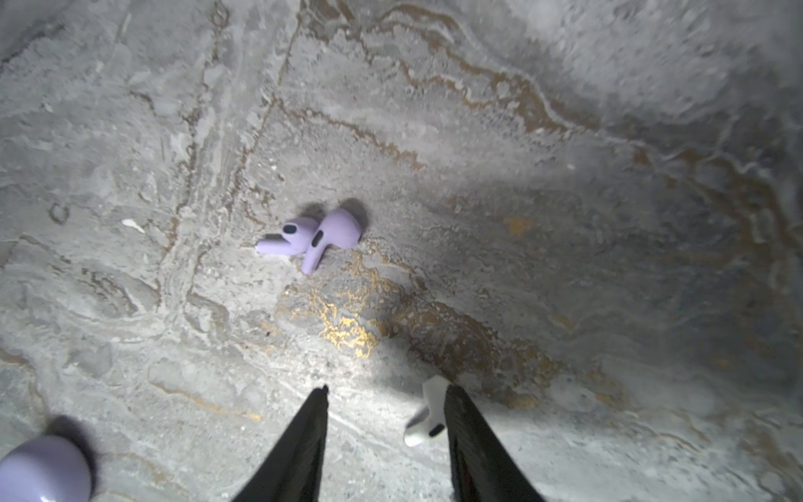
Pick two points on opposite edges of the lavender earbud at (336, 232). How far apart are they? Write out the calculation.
Real size ≈ 2.4 cm
Endpoints: (306, 252), (356, 220)
Size in the image = √((356 − 306)² + (252 − 220)²) = 59 px
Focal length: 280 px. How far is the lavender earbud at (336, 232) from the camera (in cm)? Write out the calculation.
Distance = focal length × real size / size in the image = 280 × 2.4 / 59 = 11.4 cm
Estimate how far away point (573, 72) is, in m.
0.10
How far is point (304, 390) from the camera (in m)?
0.13
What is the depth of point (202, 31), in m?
0.13
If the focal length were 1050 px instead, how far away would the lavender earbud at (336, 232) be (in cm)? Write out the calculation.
Distance = focal length × real size / size in the image = 1050 × 2.4 / 59 = 42.7 cm
